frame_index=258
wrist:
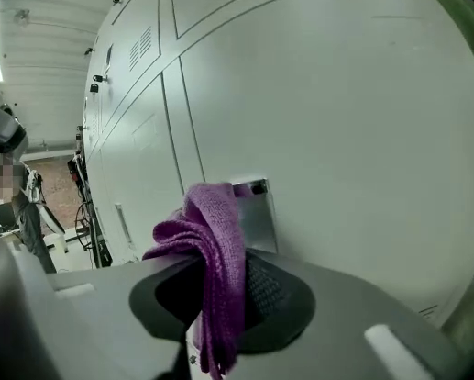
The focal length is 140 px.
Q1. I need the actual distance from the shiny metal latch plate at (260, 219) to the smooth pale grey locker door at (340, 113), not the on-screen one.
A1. approximately 9.3 cm

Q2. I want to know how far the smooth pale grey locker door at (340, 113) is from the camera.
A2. approximately 6.9 cm

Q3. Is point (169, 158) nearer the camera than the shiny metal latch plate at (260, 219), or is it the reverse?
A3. the shiny metal latch plate at (260, 219)

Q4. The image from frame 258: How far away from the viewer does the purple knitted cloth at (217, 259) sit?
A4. approximately 8.3 cm

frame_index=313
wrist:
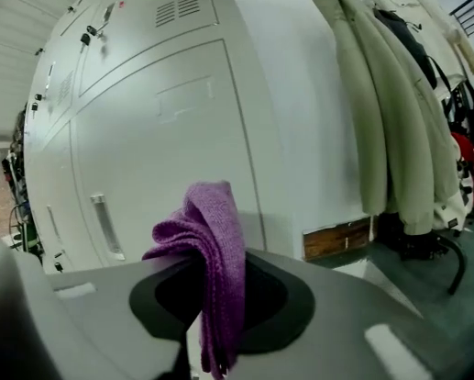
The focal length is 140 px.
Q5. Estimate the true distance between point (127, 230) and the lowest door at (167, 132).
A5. approximately 14.5 cm

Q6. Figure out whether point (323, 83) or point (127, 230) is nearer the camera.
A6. point (127, 230)

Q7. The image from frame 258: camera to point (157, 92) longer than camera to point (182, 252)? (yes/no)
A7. yes

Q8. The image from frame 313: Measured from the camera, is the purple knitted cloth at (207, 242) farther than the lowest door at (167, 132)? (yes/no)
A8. no

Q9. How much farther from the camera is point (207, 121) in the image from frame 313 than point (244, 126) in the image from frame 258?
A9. 2.6 cm

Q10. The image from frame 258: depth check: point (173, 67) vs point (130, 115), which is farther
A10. point (130, 115)

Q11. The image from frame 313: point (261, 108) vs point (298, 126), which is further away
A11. point (298, 126)

